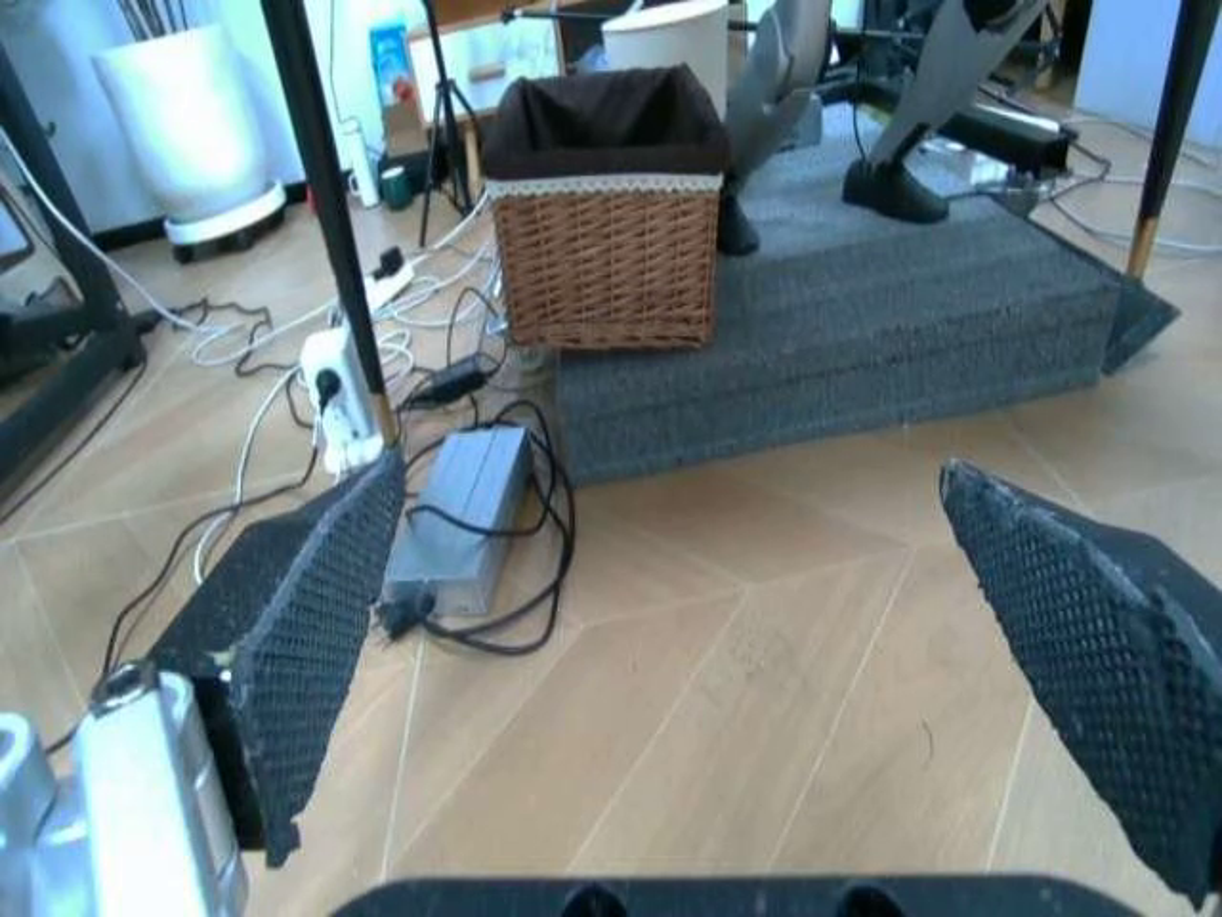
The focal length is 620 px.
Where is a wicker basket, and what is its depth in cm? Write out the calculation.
Pixel: (608, 266)
Opposite edges: (503, 262), (713, 262)
Size in the image = 713 - 503 = 210 px
Actual size ≈ 28.7 cm
Depth = focal length × actual size / size in the image = 620 × 28.7 / 210 = 84.7 cm
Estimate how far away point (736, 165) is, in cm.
103.3
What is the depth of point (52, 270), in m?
1.895
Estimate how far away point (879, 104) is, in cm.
168.4
